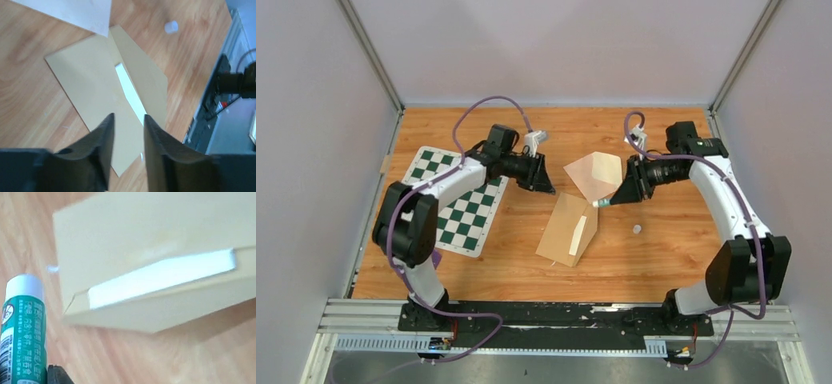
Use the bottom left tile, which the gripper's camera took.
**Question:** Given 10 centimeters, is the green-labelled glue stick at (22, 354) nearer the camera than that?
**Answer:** no

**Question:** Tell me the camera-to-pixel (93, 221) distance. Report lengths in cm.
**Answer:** 37.7

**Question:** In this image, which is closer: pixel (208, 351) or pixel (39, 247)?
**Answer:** pixel (208, 351)

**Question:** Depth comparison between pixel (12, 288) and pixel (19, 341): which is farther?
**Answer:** pixel (12, 288)

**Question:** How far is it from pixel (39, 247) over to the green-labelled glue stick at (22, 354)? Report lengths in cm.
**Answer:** 28.7

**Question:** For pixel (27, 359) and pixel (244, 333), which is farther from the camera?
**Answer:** pixel (244, 333)

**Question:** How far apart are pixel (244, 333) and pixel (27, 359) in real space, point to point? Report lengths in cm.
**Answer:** 21.5

